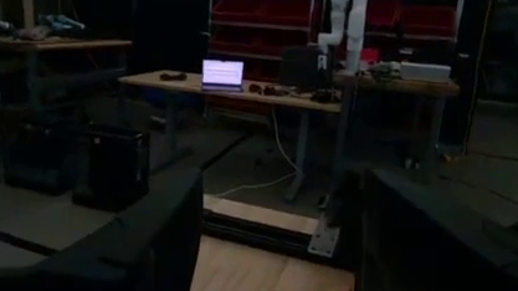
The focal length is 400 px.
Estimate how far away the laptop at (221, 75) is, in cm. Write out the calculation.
Actual size ≈ 31.0 cm
Opposite edges: (201, 75), (242, 75)
Size in pixels = 242 − 201 = 41 px
Distance = focal length × actual size ÷ size in pixels = 400 × 31.0 ÷ 41 = 302.4 cm
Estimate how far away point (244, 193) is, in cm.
293.4
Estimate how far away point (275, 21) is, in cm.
387.8
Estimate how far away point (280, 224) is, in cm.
92.7
